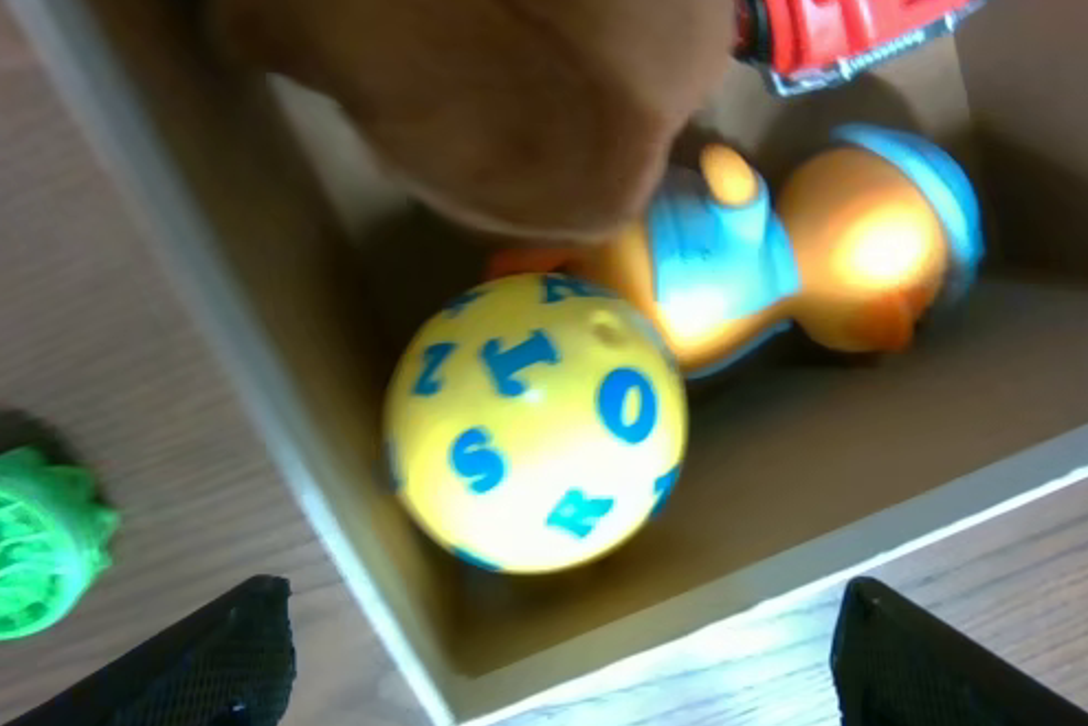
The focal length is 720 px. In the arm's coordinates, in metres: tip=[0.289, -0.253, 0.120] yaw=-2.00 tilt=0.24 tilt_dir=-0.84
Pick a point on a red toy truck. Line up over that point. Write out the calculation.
Red toy truck: at (827, 18)
Where the gripper would land: (526, 490)
Offset right in the image ≈ 0.068 m
Offset up in the image ≈ 0.093 m
Image right, in the arm's axes = (cos(yaw), sin(yaw)) = (cos(-2.00), sin(-2.00)) = (-0.416, -0.909)
Image up, in the arm's axes = (-sin(yaw), cos(yaw)) = (0.909, -0.416)
Move = offset right × image right + offset up × image up = 0.068 × (-0.416, -0.909) + 0.093 × (0.909, -0.416) = (0.056, -0.101) m
Target = tip + move = (0.289, -0.253) + (0.056, -0.101) = (0.345, -0.354) m
Length of the move = √(0.056² + (-0.101)²) = 0.115 m
Lined up before the move (within 0.02 m)? 0.115 ≥ 0.02, so no
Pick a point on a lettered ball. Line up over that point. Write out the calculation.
Lettered ball: at (535, 399)
Where the gripper would land: (526, 490)
Offset right in the image ≈ 0.002 m
Offset up in the image ≈ 0.016 m
Image right, in the arm's axes = (cos(yaw), sin(yaw)) = (cos(-2.00), sin(-2.00)) = (-0.416, -0.909)
Image up, in the arm's axes = (-sin(yaw), cos(yaw)) = (0.909, -0.416)
Move = offset right × image right + offset up × image up = 0.002 × (-0.416, -0.909) + 0.016 × (0.909, -0.416) = (0.014, -0.008) m
Target = tip + move = (0.289, -0.253) + (0.014, -0.008) = (0.303, -0.261) m
Length of the move = √(0.014² + (-0.008)²) = 0.016 m
Lined up before the move (within 0.02 m)? 0.016 < 0.02, so yes
